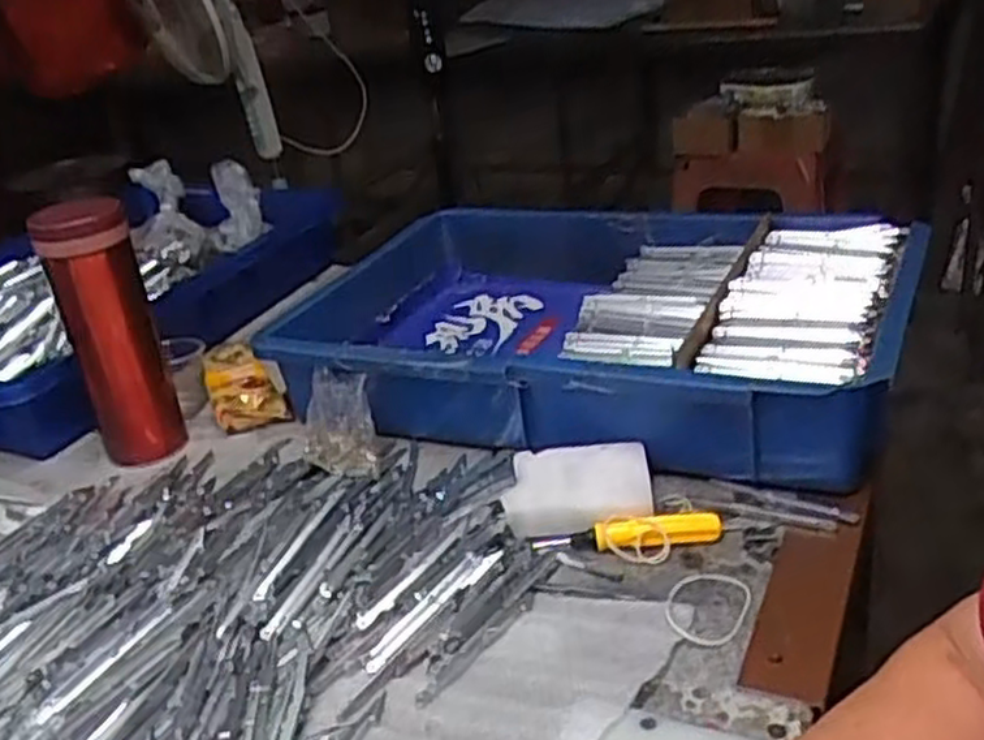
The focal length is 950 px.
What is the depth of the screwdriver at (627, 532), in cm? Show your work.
Edges: (532, 541), (723, 526)
True size across the view ≈ 10.9 cm
Size in the image = sqrt((723 - 532)^2 + (541 - 526)^2) = 192 px
Depth = focal length * true size / size in the image = 950 * 10.9 / 192 = 53.9 cm
